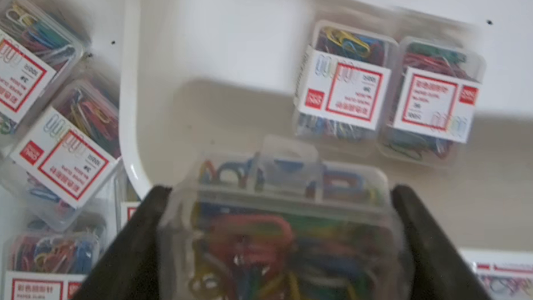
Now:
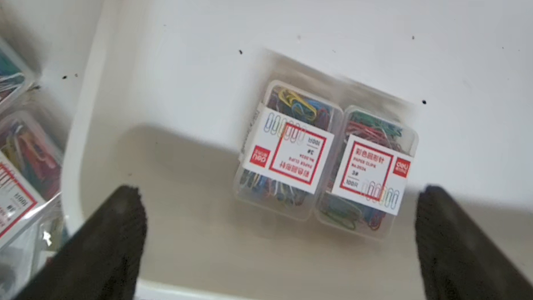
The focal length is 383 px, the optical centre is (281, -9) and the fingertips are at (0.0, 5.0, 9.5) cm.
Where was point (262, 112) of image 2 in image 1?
[311, 55]
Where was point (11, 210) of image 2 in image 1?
[88, 170]
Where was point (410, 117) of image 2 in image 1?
[475, 40]
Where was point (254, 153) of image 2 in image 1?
[308, 96]
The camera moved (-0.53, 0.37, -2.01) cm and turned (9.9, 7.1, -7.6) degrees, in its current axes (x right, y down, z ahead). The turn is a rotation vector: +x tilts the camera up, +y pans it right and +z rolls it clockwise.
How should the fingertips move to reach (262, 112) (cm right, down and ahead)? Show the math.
Same point in image 1: (311, 55)
Lens distortion: small, but non-square pixels can throw off triangulation
Depth ≈ 23.1 cm
Right of the camera ≈ -1.2 cm
Down from the camera ≈ 6.9 cm
From the fingertips = (right, down, depth) - fingertips = (-1.2, 6.9, 23.1) - (0.0, 5.0, 9.5) = (-1.2, 1.9, 13.6) cm
Is that point where the fingertips would close? no
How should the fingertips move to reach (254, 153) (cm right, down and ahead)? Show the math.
Same point in image 1: (308, 96)
Lens distortion: small, but non-square pixels can throw off triangulation
Depth ≈ 22.7 cm
Right of the camera ≈ -1.6 cm
Down from the camera ≈ 9.0 cm
From the fingertips = (right, down, depth) - fingertips = (-1.6, 9.0, 22.7) - (0.0, 5.0, 9.5) = (-1.6, 4.0, 13.2) cm
Is that point where the fingertips would close? no
